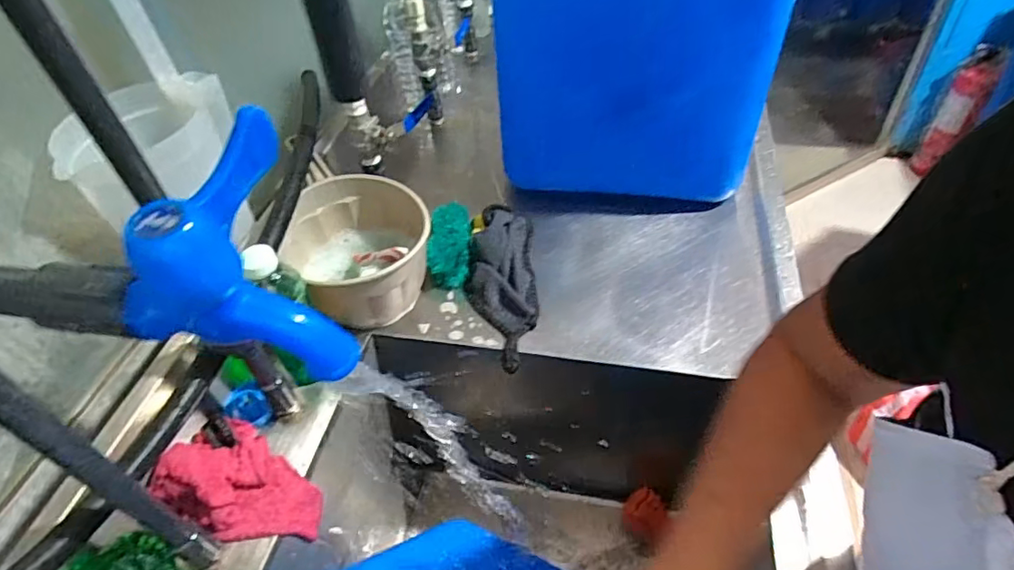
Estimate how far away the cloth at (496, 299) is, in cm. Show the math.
Endpoints: (493, 204), (508, 373)
True size: about 20.4 cm
Size in pixels = sqrt((508 - 493)^2 + (373 - 204)^2) = 170 px
Focal length: about 560 px
Depth = focal length * true size / size in pixels = 560 * 20.4 / 170 = 67.2 cm
